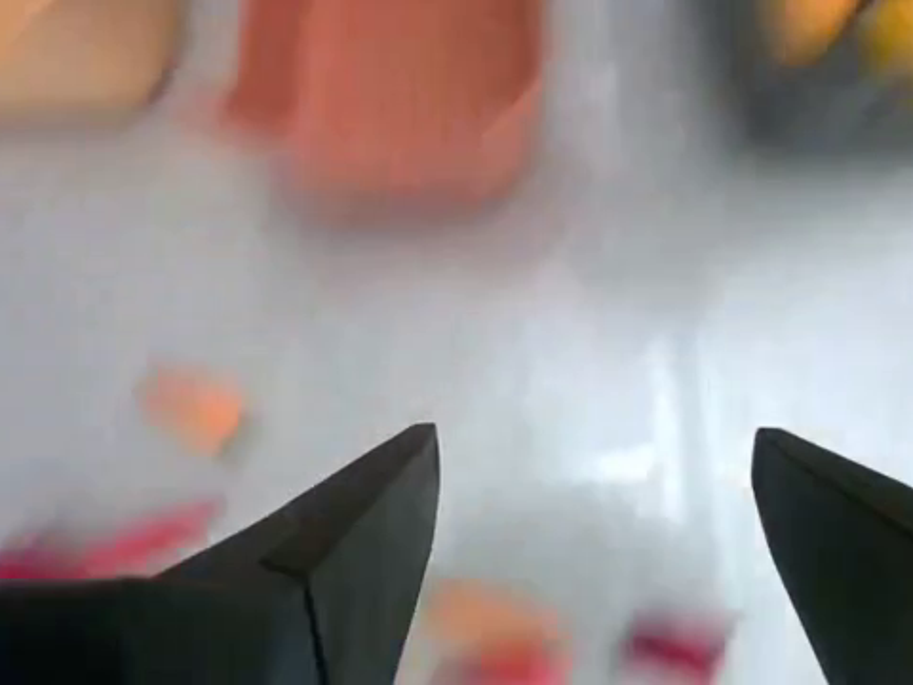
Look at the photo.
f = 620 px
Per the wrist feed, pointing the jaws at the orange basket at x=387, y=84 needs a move up.
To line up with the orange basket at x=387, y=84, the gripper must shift left.
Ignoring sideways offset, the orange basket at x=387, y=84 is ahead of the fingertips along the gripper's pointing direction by 25.2 centimetres.
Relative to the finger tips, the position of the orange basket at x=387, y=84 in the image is higher.
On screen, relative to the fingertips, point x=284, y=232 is higher.
